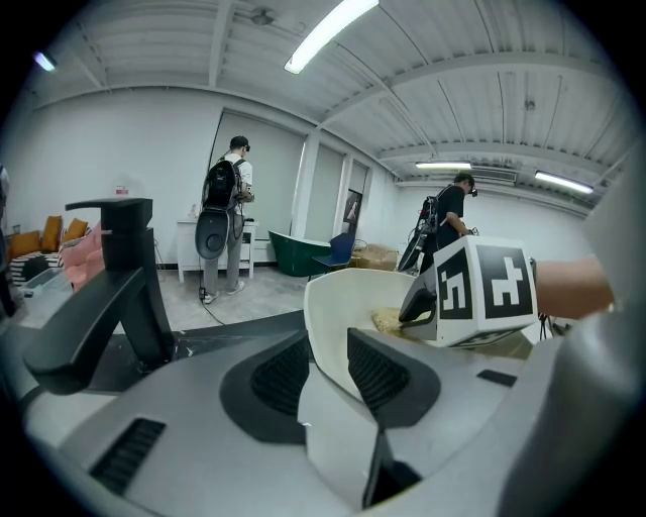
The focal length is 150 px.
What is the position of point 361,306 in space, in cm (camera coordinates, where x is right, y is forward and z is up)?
(6.8, 27.7, -9.5)

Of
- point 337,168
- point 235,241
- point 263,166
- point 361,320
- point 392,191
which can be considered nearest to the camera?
point 361,320

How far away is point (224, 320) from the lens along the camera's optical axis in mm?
1163

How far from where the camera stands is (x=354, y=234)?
161.00 inches

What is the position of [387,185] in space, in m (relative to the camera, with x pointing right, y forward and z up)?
(1.735, 3.925, 2.026)

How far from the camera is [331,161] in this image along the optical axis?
2942mm

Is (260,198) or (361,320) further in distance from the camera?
(260,198)

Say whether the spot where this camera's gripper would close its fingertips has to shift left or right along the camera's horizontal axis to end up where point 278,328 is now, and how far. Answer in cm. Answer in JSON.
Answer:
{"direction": "left", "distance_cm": 9.0}

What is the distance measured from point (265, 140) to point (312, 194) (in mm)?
1311

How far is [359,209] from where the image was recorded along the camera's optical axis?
3934 mm

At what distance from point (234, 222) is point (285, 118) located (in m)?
2.189

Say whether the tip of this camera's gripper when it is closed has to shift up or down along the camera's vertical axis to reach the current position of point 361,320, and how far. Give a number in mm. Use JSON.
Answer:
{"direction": "down", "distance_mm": 66}

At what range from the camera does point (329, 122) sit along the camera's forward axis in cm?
213.5

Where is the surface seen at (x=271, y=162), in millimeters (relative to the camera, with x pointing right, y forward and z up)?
(-955, 2315, 1645)

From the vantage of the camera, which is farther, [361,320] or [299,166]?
[299,166]

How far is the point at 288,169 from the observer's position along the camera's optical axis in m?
2.523

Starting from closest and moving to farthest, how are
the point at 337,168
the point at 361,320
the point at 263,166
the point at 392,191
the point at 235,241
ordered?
the point at 361,320 → the point at 235,241 → the point at 263,166 → the point at 337,168 → the point at 392,191

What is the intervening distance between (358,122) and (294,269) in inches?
113.23

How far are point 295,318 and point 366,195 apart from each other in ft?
13.156

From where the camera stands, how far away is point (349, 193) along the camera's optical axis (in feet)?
11.848

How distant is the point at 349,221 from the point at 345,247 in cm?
193.8

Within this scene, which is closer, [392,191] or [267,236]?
[267,236]

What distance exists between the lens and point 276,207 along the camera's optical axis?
2605 millimetres

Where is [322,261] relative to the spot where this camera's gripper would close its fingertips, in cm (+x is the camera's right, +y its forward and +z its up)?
(-5.5, 196.9, -0.9)

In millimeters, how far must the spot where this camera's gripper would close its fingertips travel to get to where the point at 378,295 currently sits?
210

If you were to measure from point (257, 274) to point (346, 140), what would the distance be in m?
3.026

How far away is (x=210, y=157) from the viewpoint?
1.734 metres
